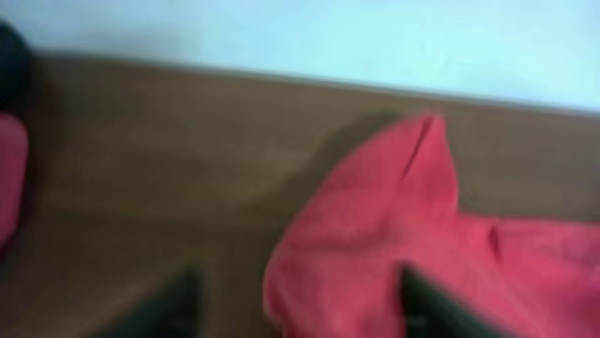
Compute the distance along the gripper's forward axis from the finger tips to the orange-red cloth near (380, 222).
0.099 metres
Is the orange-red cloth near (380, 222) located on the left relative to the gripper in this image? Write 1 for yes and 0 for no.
0
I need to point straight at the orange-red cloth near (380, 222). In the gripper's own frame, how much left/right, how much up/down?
right 0.054 metres, then down 0.050 metres
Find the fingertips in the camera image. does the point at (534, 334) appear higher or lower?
lower
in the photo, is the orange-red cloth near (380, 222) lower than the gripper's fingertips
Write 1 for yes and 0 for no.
0
